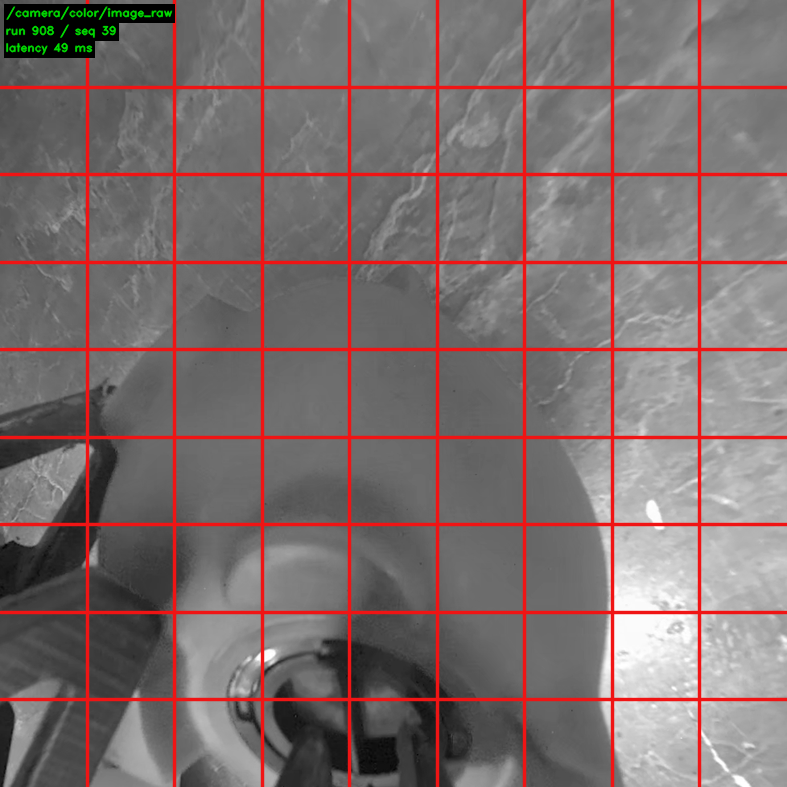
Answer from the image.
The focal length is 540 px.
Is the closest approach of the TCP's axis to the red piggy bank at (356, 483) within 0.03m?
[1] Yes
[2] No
2
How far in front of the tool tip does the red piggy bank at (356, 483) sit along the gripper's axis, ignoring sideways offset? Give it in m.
0.011m
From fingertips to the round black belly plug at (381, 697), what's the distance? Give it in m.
0.012m
